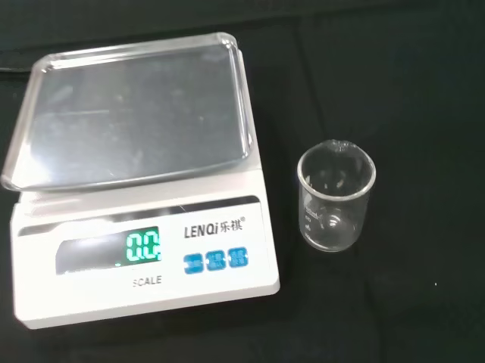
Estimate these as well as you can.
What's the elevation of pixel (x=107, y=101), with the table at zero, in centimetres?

It's 6.7 centimetres up.

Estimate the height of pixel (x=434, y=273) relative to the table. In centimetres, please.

It's 0.0 centimetres up.

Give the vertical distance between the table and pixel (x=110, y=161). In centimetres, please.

It's 6.6 centimetres up.

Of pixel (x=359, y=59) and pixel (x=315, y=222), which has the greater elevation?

It's pixel (x=315, y=222).

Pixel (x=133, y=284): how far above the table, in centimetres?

Its height is 2.7 centimetres.

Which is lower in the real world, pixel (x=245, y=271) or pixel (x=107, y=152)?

Pixel (x=245, y=271) is lower.

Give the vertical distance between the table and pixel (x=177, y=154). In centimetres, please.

It's 6.6 centimetres up.

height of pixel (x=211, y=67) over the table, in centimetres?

It's 6.8 centimetres up.

